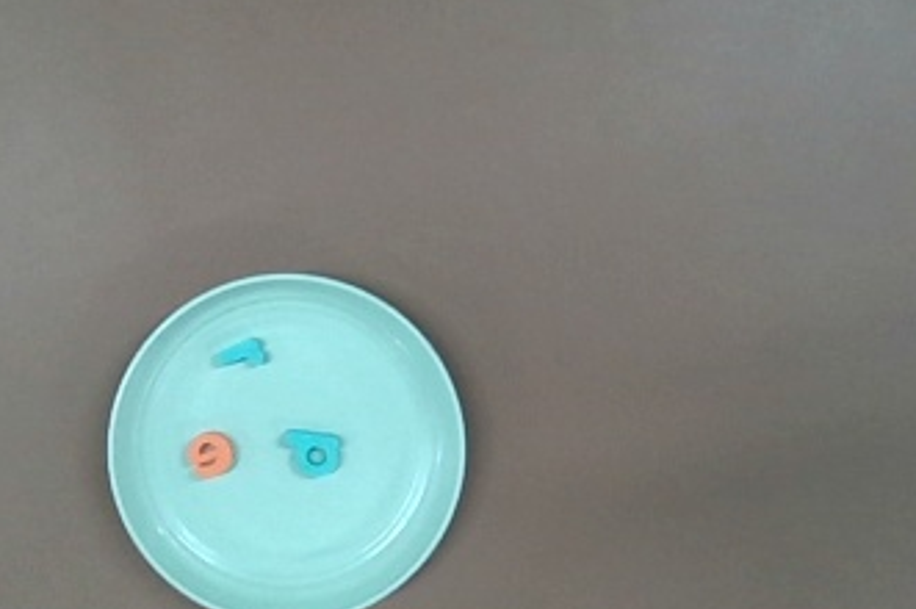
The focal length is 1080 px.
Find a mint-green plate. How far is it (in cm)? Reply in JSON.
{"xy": [327, 516], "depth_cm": 62.1}
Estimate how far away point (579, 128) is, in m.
0.62
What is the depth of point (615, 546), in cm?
63.2
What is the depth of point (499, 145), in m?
0.62
